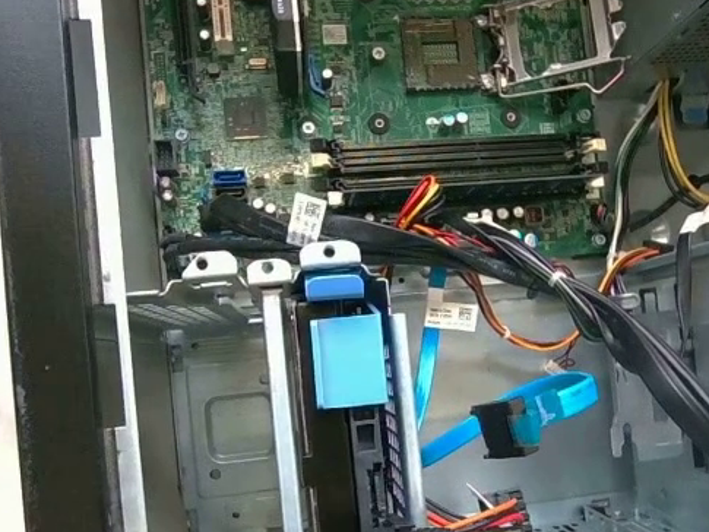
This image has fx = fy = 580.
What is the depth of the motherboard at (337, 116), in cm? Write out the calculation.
True span ≈ 24.2 cm
Endpoints: (152, 116), (592, 116)
Span in the image = 592 - 152 = 440 px
Distance = focal length * true span / span in the image = 580 * 24.2 / 440 = 31.9 cm
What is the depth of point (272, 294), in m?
0.168
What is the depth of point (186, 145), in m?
0.302
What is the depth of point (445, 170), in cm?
31.4
